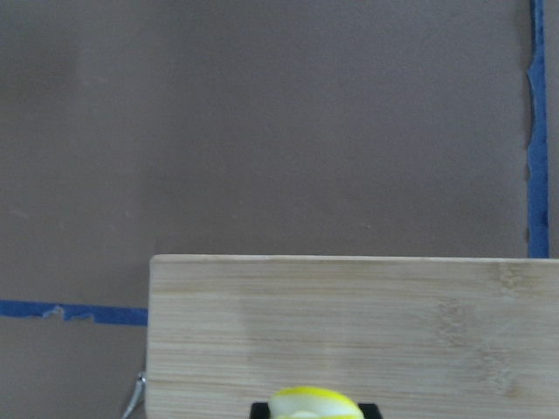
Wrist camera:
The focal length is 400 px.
The picture puts point (292,91) at a depth of 237 mm.
Relative to point (544,257), point (73,207) is further back by 37 mm.
The vector from point (272,266) to point (88,327) has a length of 121 mm.
The range from the camera to point (518,53) is 221 mm.
In this image, the depth of point (88,327) is roughly 241 mm.
From the lens, point (272,266) is about 213 mm away.
From the viewpoint of this photo, point (412,133) is 226 mm away.
